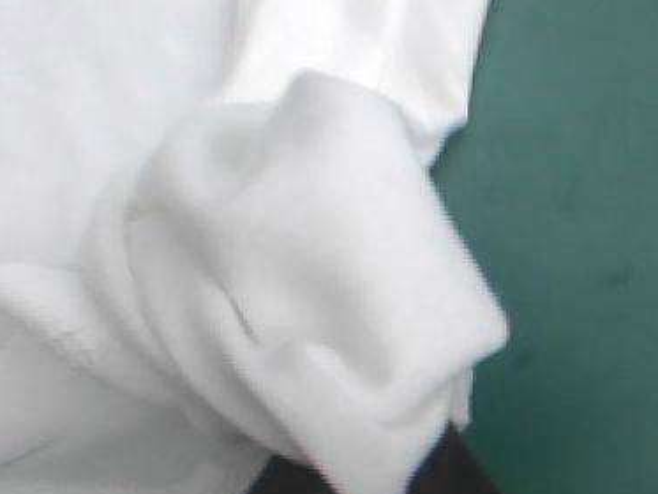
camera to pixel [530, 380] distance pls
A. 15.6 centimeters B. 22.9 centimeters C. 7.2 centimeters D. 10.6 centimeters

B. 22.9 centimeters

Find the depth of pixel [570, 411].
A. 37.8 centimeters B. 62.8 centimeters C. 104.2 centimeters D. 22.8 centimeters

D. 22.8 centimeters

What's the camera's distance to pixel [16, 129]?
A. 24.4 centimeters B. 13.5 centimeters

A. 24.4 centimeters

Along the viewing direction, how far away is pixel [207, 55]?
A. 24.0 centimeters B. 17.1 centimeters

A. 24.0 centimeters

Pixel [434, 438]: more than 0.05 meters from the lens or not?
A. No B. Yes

B. Yes

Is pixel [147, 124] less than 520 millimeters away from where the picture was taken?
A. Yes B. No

A. Yes

